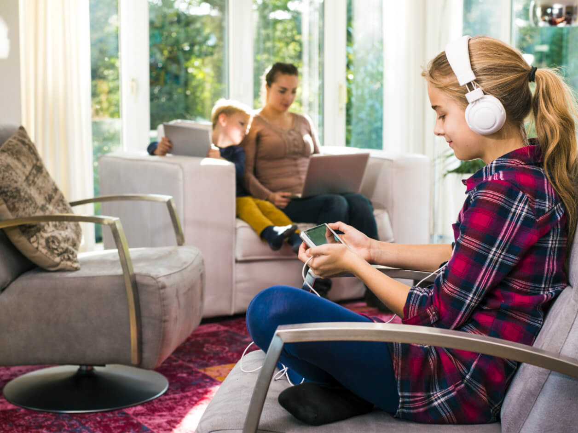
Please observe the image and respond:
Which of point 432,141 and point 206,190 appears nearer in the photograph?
point 206,190

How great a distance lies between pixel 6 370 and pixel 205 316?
2.59 feet

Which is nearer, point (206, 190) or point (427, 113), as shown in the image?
point (206, 190)

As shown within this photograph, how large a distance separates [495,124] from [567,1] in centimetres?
271

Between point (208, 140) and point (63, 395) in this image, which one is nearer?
point (63, 395)

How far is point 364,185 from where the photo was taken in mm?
3250

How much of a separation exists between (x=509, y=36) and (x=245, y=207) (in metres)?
2.64

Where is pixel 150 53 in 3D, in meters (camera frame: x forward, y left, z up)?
(4.06, 0.85, 1.00)

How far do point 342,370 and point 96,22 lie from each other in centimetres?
327

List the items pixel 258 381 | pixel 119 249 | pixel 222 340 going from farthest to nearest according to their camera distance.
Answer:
pixel 222 340
pixel 119 249
pixel 258 381

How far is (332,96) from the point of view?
4.79 m

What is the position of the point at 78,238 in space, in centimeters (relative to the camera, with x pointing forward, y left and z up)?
(218, 69, -7)

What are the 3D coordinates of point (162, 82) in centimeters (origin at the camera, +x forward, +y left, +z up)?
(413, 79, 84)

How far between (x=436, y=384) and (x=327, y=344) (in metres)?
0.18

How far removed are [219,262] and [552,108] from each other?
1.79m

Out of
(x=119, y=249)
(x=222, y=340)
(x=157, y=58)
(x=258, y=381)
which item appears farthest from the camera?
(x=157, y=58)

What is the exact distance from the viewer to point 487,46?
3.64ft

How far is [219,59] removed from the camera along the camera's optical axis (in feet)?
14.2

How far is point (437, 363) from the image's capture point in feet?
3.43

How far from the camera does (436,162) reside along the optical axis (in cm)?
464

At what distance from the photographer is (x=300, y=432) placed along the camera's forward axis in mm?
965

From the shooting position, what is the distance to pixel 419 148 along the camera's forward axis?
15.5 ft

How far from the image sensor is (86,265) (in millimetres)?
1995
